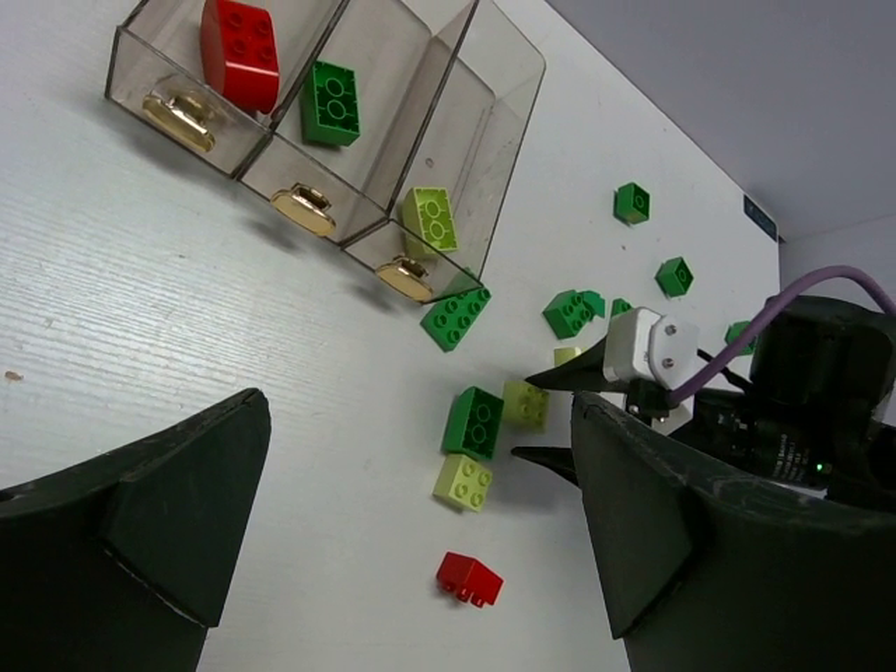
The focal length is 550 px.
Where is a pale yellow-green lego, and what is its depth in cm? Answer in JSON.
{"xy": [462, 486], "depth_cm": 38.8}
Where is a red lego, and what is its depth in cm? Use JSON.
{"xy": [241, 69], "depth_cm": 30.9}
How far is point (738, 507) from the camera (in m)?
0.07
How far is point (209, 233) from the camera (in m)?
0.33
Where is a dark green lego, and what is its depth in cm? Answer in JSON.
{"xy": [331, 119], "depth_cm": 36.2}
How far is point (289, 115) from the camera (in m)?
0.37
